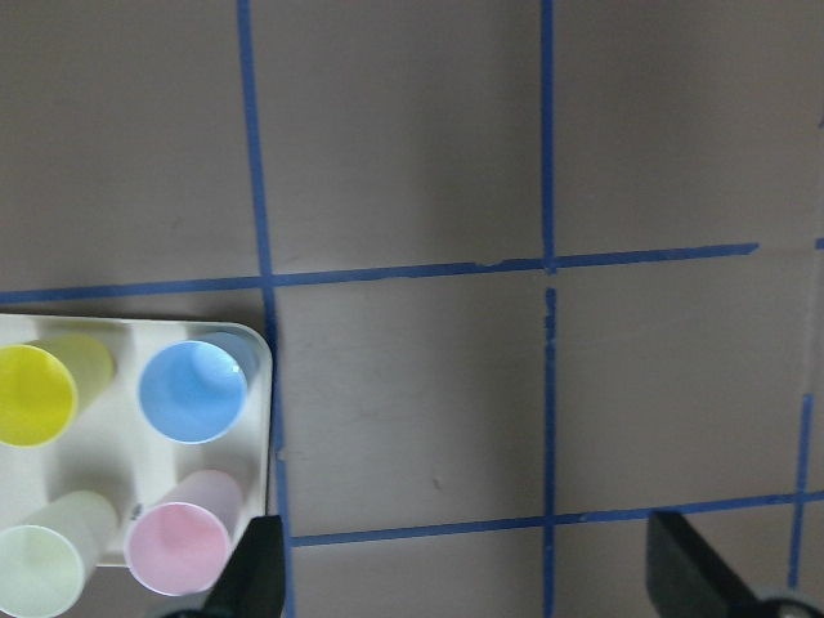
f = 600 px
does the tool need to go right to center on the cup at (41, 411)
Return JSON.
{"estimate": false}
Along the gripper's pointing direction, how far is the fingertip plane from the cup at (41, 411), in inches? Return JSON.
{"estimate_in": 11.5}
